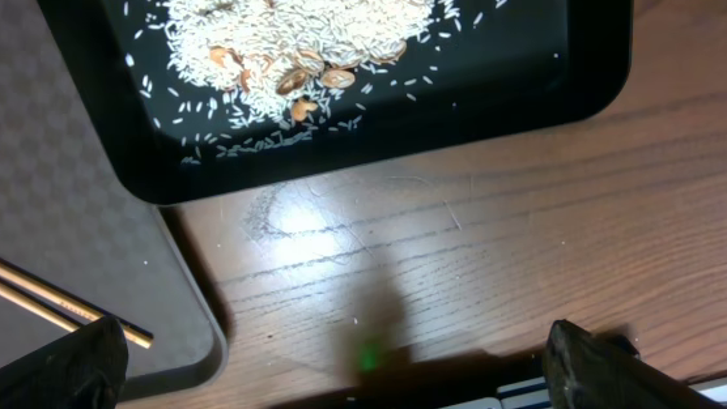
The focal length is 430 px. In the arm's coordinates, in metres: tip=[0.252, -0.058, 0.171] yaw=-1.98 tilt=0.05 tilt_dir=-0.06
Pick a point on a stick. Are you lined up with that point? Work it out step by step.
Stick: pixel (62, 299)
Where the gripper would land: (336, 160)
Offset right in the picture ≈ -0.206 m
Offset up in the picture ≈ -0.122 m
Picture right, in the arm's axes = (cos(yaw), sin(yaw)) = (cos(-1.98), sin(-1.98)) = (-0.398, -0.917)
Picture up, in the arm's axes = (-sin(yaw), cos(yaw)) = (0.917, -0.398)
Move = offset right × picture right + offset up × picture up = -0.206 × (-0.398, -0.917) + (-0.122) × (0.917, -0.398) = (-0.030, 0.237) m
Target = tip + move = (0.252, -0.058) + (-0.030, 0.237) = (0.222, 0.179) m
Length of the move = √((-0.030)² + 0.237²) = 0.239 m
Lined up (within 0.02 m)? 0.239 ≥ 0.02, so no
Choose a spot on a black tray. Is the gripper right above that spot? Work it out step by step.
Black tray: pixel (532, 72)
Where the gripper would land: (336, 160)
Offset right in the picture ≈ 0.112 m
Offset up in the picture ≈ 0.046 m
Picture right, in the arm's axes = (cos(yaw), sin(yaw)) = (cos(-1.98), sin(-1.98)) = (-0.398, -0.917)
Picture up, in the arm's axes = (-sin(yaw), cos(yaw)) = (0.917, -0.398)
Move = offset right × picture right + offset up × picture up = 0.112 × (-0.398, -0.917) + 0.046 × (0.917, -0.398) = (-0.002, -0.121) m
Target = tip + move = (0.252, -0.058) + (-0.002, -0.121) = (0.250, -0.179) m
Length of the move = √((-0.002)² + (-0.121)²) = 0.121 m
Lined up (within 0.02 m)? 0.121 ≥ 0.02, so no
